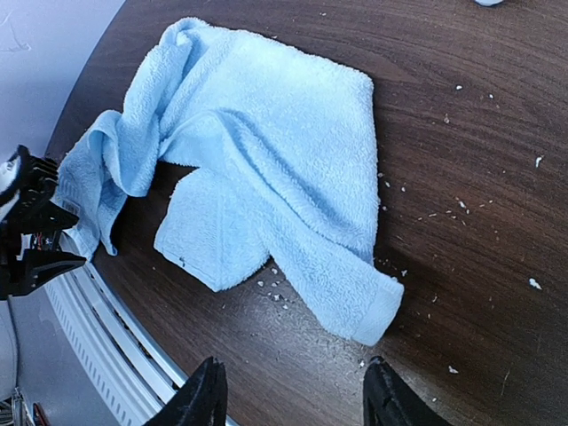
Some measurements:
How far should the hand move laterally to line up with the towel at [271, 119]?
Left 1.4 cm
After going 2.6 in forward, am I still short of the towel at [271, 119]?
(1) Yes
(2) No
(1)
